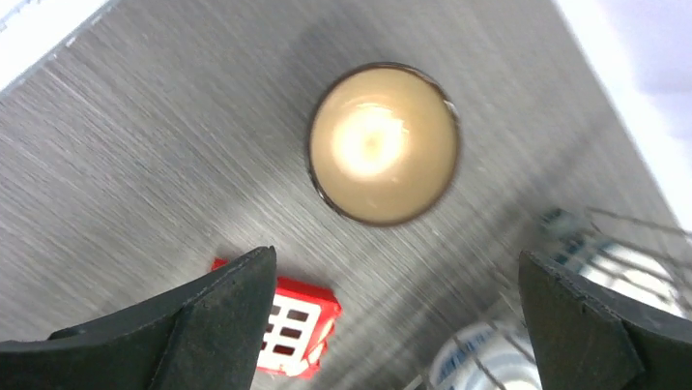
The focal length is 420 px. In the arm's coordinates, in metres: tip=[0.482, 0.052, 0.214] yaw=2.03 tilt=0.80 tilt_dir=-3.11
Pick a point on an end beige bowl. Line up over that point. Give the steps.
End beige bowl: at (384, 132)
Going straight down, the gripper lands at: (299, 192)
Offset right in the image ~ 0.057 m
Offset up in the image ~ 0.047 m
Image right, in the arm's axes = (cos(yaw), sin(yaw)) = (cos(2.03), sin(2.03)) = (-0.443, 0.896)
Image up, in the arm's axes = (-sin(yaw), cos(yaw)) = (-0.896, -0.443)
Move = offset right * image right + offset up * image up = 0.057 * (-0.443, 0.896) + 0.047 * (-0.896, -0.443) = (-0.067, 0.030) m
New position = tip + move = (0.482, 0.052) + (-0.067, 0.030) = (0.415, 0.082) m
Distance to move = sqrt((-0.067)**2 + 0.030**2) = 0.073 m
Already lined up (within 0.02 m)? 0.073 >= 0.02, so no
